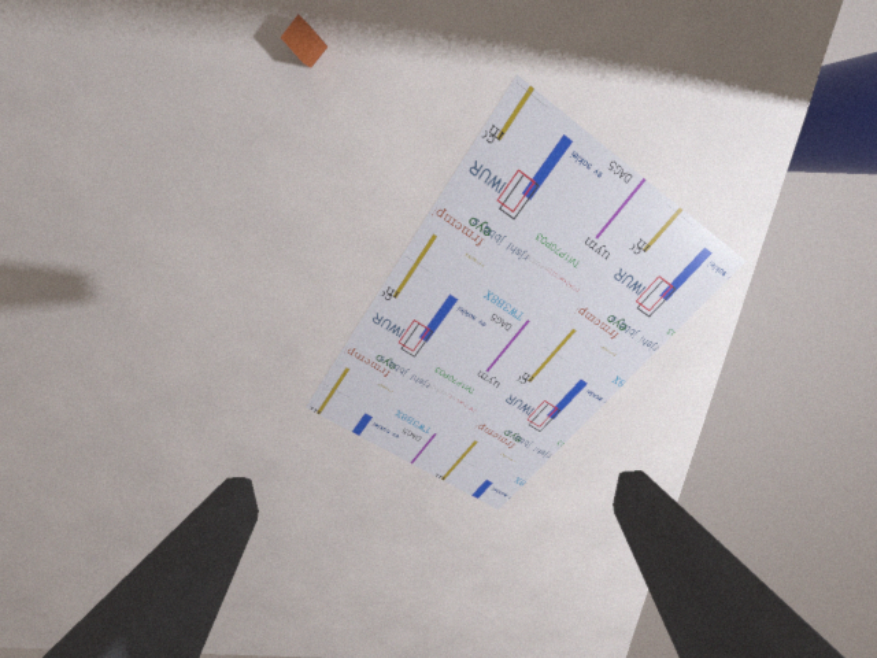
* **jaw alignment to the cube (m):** left by 0.074, up by 0.156
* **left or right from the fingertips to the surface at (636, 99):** right
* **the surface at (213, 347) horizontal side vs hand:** left
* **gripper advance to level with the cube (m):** 0.184
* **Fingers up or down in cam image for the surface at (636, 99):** up
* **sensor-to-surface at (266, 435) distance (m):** 0.358
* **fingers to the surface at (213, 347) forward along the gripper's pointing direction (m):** 0.209
